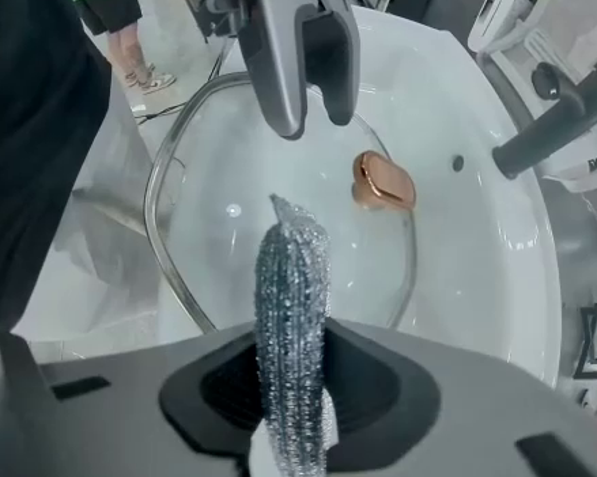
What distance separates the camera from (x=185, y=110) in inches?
4.60

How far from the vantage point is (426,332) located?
228mm

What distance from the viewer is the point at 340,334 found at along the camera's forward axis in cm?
8.6

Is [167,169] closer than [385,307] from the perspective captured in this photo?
Yes

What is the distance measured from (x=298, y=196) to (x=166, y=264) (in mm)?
206

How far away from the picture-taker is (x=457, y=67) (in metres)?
0.217

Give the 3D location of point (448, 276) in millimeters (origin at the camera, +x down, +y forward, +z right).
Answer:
(50, 212, 179)

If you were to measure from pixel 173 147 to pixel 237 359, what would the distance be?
0.419 feet

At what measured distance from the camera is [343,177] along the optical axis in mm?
300

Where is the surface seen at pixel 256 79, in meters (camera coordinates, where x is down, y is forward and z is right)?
(-0.099, 0.104, -0.027)

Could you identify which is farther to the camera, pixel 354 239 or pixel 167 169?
pixel 354 239

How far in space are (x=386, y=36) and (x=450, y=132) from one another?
21.5 cm

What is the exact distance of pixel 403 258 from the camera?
0.280 metres

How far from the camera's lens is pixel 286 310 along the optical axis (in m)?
0.070

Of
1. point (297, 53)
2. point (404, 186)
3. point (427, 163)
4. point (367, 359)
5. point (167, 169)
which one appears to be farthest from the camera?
point (427, 163)

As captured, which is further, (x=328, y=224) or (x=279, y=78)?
(x=328, y=224)

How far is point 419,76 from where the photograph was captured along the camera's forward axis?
0.241 meters

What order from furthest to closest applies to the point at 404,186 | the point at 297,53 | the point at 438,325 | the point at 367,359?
the point at 438,325 > the point at 404,186 > the point at 297,53 > the point at 367,359

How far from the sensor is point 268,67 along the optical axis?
95 mm

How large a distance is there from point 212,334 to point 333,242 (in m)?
0.218

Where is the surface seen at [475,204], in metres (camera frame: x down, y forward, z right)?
(-0.034, 0.185, 0.202)

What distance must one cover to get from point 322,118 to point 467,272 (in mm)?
306

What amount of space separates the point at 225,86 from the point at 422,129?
0.922ft
